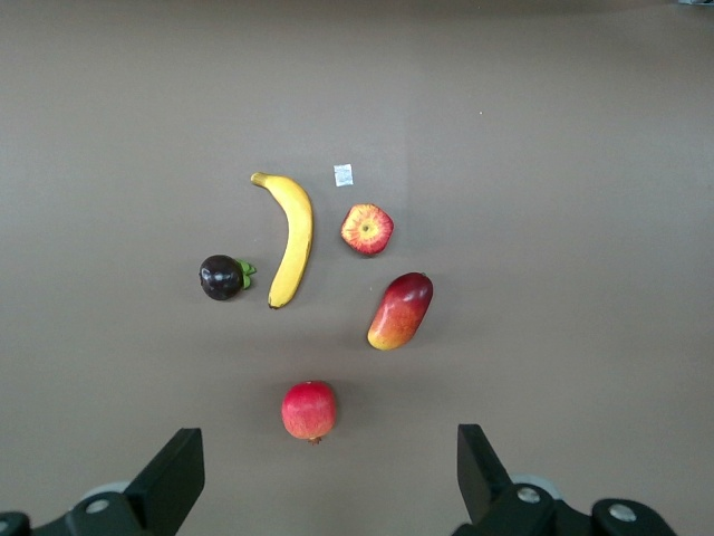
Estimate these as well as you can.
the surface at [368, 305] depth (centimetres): 63.9
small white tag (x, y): [343, 174]
